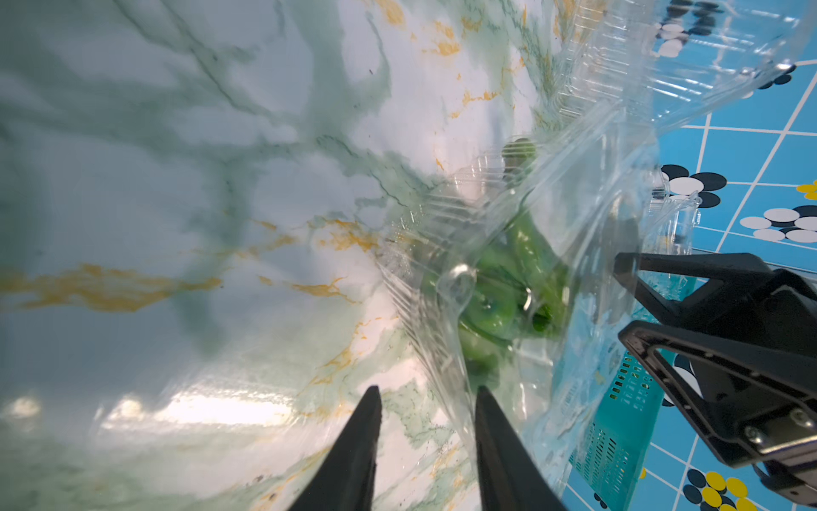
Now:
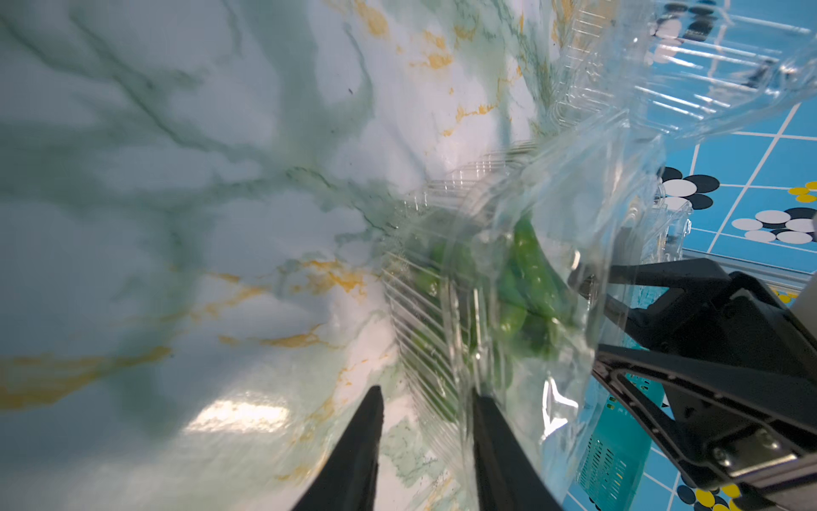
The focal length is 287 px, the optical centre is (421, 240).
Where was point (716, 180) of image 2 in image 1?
[723, 178]
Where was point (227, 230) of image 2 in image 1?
[268, 184]
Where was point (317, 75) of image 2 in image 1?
[343, 56]
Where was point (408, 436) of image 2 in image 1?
[416, 398]
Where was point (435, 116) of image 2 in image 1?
[443, 98]
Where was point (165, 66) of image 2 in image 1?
[226, 43]
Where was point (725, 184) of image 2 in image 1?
[732, 182]
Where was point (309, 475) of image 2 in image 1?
[328, 417]
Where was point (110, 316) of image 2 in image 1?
[179, 246]
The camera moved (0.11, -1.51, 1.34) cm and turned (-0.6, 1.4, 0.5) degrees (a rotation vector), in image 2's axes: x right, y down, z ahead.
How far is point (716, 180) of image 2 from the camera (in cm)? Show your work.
Same point in image 1: (723, 178)
Lens distortion: small
Corrected for the turn = (723, 178) rotated by (0.6, -1.4, -0.5) degrees = (709, 174)
Shift in x = 709 − 716 = -7 px, too small to triangulate
Depth by eye ≈ 51.1 cm
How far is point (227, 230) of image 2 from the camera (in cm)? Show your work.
Same point in image 1: (268, 184)
Lens distortion: small
Corrected for the turn = (268, 184) rotated by (0.6, -1.4, -0.5) degrees = (258, 181)
Shift in y = 181 − 230 = -49 px
Pixels from centre = 181 − 240 = -59 px
Depth = (focal length × move down − pixels from centre × move ahead) ÷ shift = (287 × (-1.51) − (-59) × 1.34) ÷ (-49) = (-433.37 − (-79.06)) ÷ (-49) = -354.31 ÷ (-49) = 7.2 cm
